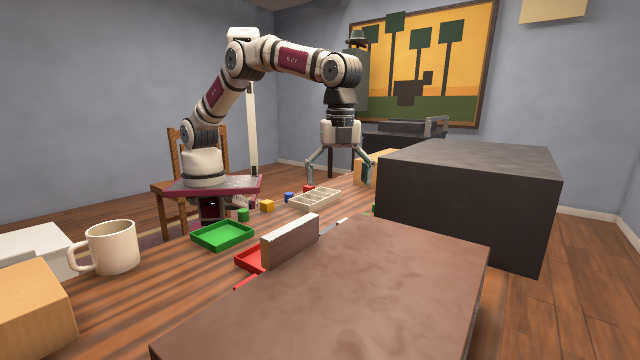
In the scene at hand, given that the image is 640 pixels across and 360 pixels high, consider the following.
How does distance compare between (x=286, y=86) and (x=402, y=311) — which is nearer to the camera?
(x=402, y=311)

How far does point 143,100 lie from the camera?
3.373 metres

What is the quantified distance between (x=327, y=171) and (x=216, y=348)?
14.735ft

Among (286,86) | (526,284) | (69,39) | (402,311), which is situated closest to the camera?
(402,311)

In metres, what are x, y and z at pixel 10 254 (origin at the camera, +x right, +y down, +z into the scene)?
(-1.275, 0.307, 1.114)

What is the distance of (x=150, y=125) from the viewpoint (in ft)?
11.429

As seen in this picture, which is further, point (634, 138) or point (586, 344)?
point (634, 138)

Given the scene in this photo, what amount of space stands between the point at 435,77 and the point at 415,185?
3216 millimetres

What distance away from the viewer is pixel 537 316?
1.519 metres

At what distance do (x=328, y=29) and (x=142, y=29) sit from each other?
2.516m

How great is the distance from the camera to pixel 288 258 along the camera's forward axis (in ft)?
1.383

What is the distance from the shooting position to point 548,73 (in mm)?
2822

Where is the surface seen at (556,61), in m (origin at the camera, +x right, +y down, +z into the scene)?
(2.421, -1.213, 2.767)

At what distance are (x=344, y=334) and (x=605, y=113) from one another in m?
3.719

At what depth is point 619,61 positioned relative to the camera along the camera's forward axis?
2516 millimetres

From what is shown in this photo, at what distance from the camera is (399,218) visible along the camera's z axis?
0.726 meters

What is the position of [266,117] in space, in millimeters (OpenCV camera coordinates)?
(-995, -1163, 5029)

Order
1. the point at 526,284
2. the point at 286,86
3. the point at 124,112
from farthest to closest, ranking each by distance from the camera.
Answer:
the point at 286,86, the point at 124,112, the point at 526,284

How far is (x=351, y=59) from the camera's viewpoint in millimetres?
542

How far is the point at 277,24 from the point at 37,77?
134.34 inches

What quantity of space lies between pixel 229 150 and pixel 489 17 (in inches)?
153.86

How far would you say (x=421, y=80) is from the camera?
3.468 metres
